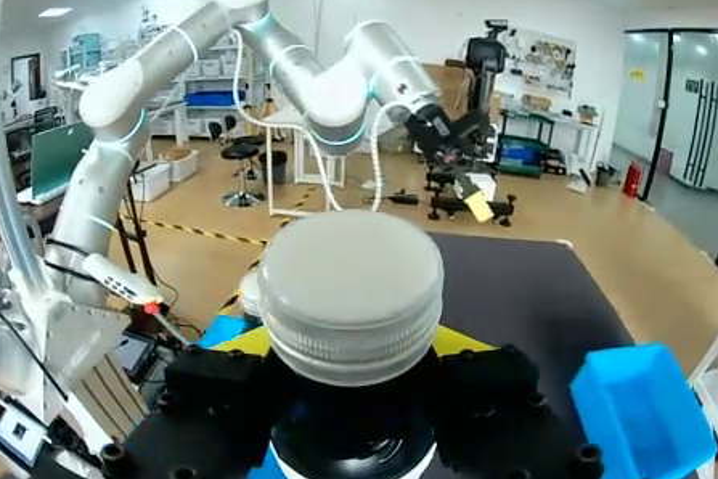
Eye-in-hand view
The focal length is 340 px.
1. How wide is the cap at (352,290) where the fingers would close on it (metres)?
around 0.044 metres
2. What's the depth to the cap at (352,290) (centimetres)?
around 7.3 centimetres
